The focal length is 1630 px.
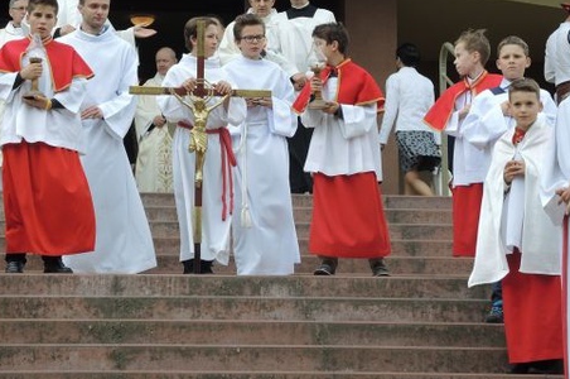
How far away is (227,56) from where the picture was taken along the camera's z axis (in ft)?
44.1

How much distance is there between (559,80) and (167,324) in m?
6.74

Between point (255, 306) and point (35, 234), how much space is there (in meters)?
1.81

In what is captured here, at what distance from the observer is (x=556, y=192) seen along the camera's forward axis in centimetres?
883

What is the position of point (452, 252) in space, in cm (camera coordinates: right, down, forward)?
(125, 47, 1228)

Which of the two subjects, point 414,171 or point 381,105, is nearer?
point 381,105

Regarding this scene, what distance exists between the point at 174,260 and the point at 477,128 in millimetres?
2652

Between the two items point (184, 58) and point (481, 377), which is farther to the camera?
point (184, 58)

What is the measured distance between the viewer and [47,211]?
36.0ft

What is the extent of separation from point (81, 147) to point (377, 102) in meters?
2.19

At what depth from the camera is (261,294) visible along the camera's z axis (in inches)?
408

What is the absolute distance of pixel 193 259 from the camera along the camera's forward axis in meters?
11.5

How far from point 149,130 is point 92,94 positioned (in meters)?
4.17

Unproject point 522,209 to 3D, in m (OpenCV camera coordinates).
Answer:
(1.40, 0.11, 9.66)

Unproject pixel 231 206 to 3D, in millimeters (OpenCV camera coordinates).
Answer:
(-392, 125, 11925)

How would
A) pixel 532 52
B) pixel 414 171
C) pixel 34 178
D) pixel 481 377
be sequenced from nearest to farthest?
pixel 481 377
pixel 34 178
pixel 414 171
pixel 532 52

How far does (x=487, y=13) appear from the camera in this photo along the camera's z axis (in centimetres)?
2035

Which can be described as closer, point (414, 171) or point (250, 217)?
point (250, 217)

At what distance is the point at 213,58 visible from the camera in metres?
12.3

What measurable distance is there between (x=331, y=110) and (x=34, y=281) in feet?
8.55

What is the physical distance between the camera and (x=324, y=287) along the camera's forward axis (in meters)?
10.5

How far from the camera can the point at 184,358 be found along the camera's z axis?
9.30 meters

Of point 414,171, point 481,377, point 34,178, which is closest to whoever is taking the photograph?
point 481,377
